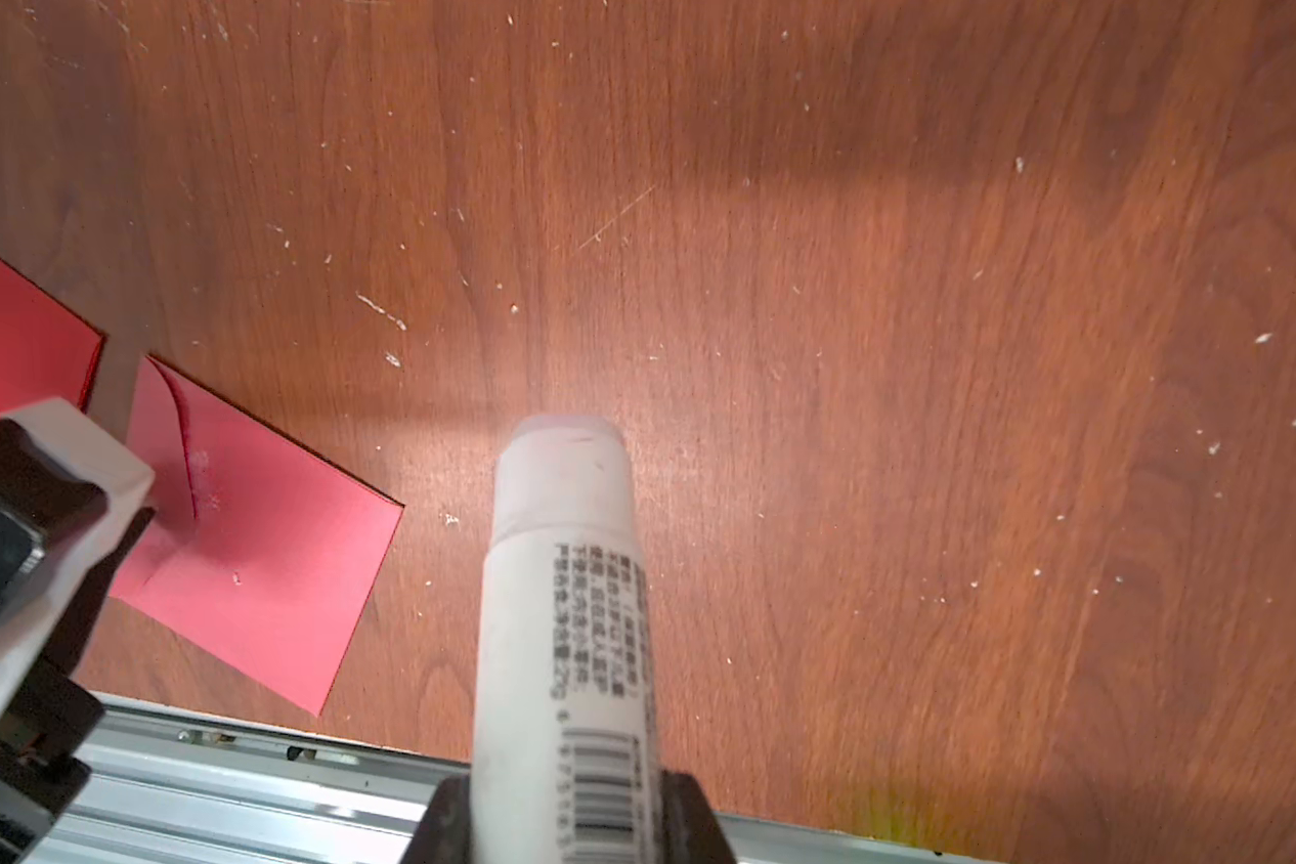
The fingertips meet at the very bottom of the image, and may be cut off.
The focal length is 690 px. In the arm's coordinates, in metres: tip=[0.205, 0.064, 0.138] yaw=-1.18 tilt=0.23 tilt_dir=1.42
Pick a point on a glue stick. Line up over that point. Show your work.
Glue stick: at (561, 634)
Where the gripper would land: (660, 456)
Offset right in the picture ≈ -0.002 m
Offset up in the picture ≈ 0.028 m (measured parallel to the ground, though from here the point appears below the landing spot)
Picture right, in the arm's axes = (cos(yaw), sin(yaw)) = (cos(-1.18), sin(-1.18)) = (0.381, -0.925)
Picture up, in the arm's axes = (-sin(yaw), cos(yaw)) = (0.925, 0.381)
Move = offset right * picture right + offset up * picture up = -0.002 * (0.381, -0.925) + 0.028 * (0.925, 0.381) = (0.025, 0.013) m
Goal = tip + move = (0.205, 0.064) + (0.025, 0.013) = (0.230, 0.077) m
Length of the move = sqrt(0.025^2 + 0.013^2) = 0.028 m
Lined up before the move (within 0.02 m)? 0.028 >= 0.02, so no
